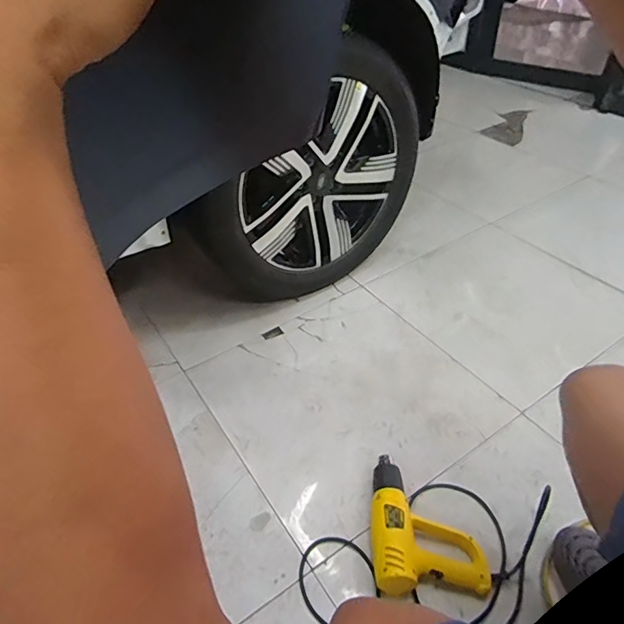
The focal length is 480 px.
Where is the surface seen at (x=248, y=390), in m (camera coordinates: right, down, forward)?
(-0.163, 0.201, 1.230)

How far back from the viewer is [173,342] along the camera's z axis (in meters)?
1.383

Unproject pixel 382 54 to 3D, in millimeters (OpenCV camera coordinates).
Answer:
(179, -651, 1210)

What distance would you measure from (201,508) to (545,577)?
665 millimetres

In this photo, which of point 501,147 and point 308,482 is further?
point 501,147

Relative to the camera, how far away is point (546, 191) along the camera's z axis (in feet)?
6.852

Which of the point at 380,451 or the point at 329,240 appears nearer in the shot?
the point at 380,451

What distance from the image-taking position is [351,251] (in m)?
1.524

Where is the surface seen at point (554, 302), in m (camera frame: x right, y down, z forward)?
(0.740, -0.030, 1.460)

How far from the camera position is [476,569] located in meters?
0.847

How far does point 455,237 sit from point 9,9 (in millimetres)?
1720

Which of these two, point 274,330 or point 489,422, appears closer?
point 489,422

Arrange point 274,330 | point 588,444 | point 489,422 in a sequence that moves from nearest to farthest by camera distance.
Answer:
point 588,444 < point 489,422 < point 274,330

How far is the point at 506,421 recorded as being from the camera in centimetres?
112.7

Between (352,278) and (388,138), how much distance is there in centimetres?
43.7

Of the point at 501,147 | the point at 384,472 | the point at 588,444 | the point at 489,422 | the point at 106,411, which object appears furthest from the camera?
the point at 501,147

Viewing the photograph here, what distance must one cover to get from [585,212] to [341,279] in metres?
1.051

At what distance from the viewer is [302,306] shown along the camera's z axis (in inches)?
57.65

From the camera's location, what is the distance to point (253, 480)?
104.0 cm

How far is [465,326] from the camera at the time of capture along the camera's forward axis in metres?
1.380

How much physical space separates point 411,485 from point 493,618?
0.268 metres

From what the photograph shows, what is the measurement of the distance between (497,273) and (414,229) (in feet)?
1.079

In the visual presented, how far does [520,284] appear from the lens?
1515mm
